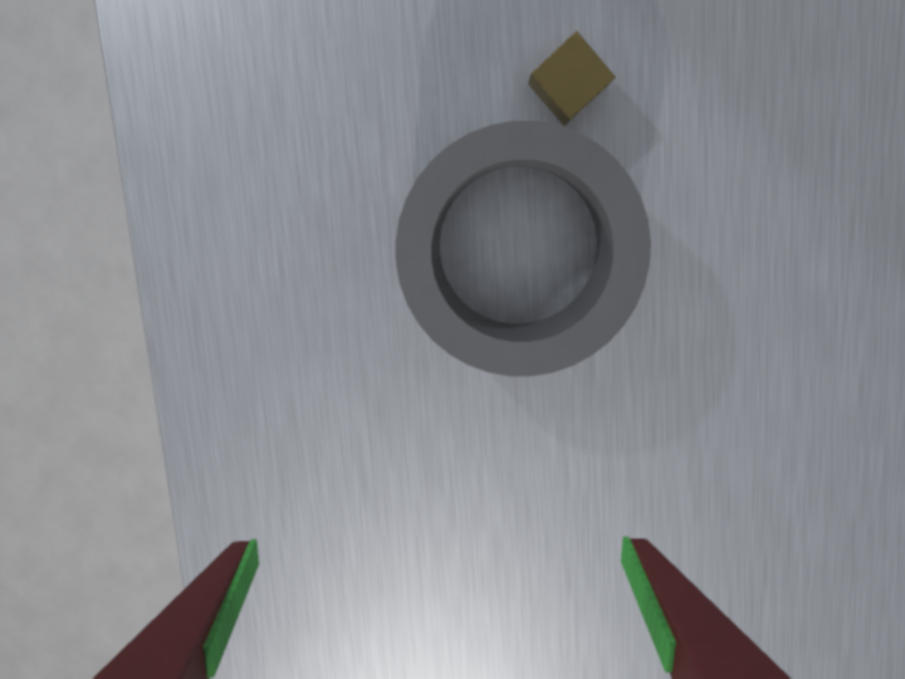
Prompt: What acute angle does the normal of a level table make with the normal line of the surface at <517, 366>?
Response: 0 degrees

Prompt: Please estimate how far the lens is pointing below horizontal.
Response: 79 degrees

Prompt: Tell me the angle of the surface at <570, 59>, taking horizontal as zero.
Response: 0 degrees

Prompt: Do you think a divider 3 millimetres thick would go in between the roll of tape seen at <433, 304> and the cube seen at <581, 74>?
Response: yep

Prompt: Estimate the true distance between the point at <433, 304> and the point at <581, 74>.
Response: 117 millimetres

